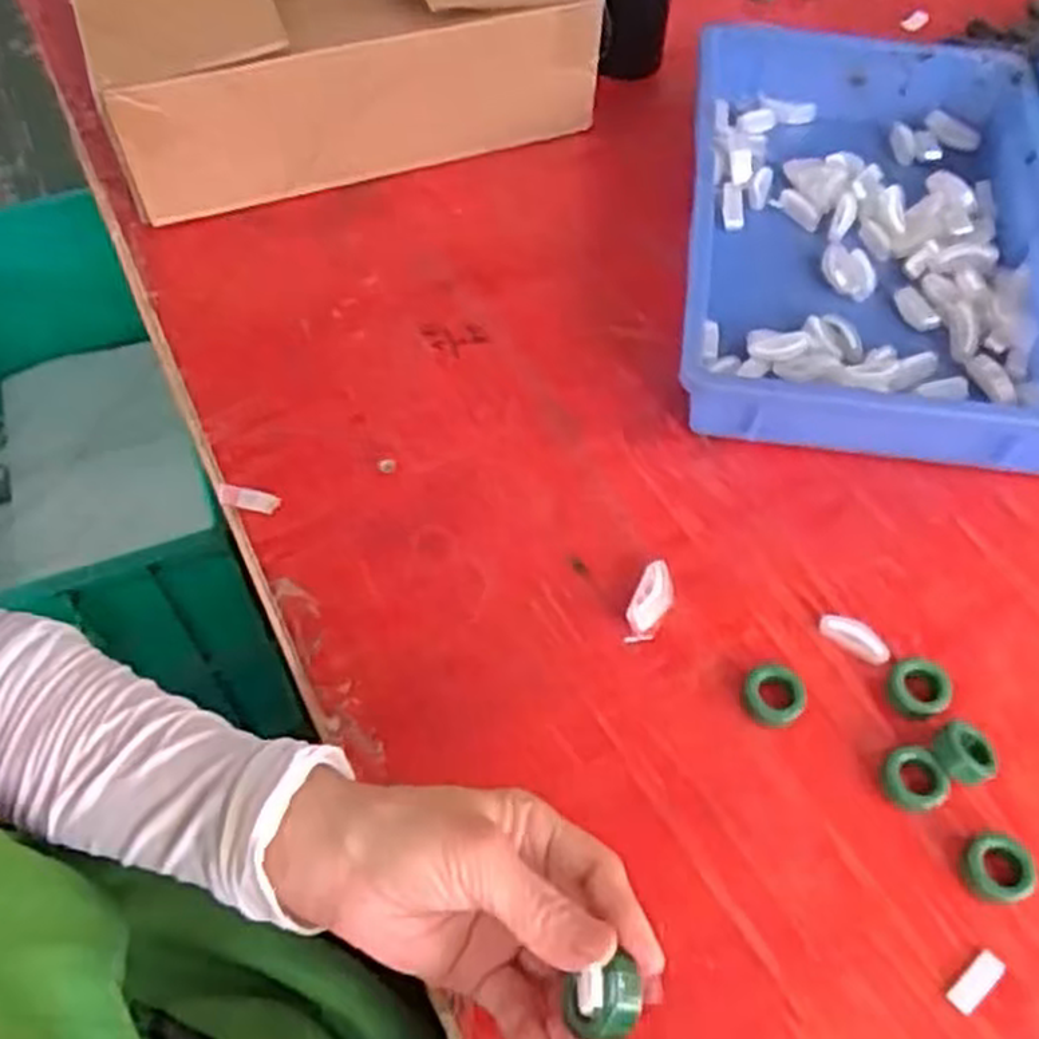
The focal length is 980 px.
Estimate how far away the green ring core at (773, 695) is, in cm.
50.0
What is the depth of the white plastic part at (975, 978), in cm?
43.2
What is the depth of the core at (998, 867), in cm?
45.4
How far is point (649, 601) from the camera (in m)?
0.524
